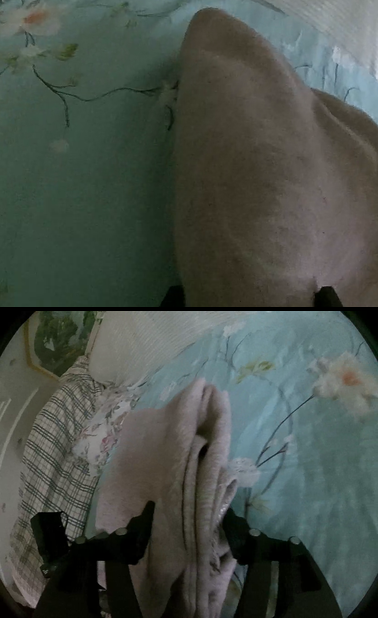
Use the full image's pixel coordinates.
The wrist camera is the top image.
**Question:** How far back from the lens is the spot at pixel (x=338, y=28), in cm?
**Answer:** Estimated at 45.5cm.

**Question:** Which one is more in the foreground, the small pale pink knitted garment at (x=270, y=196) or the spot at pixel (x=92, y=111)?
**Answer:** It looks like the small pale pink knitted garment at (x=270, y=196) is nearer.

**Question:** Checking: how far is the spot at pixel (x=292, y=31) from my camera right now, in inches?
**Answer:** Maybe 16.9in.

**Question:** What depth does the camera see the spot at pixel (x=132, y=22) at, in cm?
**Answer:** Somewhere near 30.0cm.

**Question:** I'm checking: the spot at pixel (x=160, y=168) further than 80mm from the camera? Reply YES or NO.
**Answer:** YES.

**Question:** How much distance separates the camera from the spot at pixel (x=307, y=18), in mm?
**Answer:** Depth: 460mm.

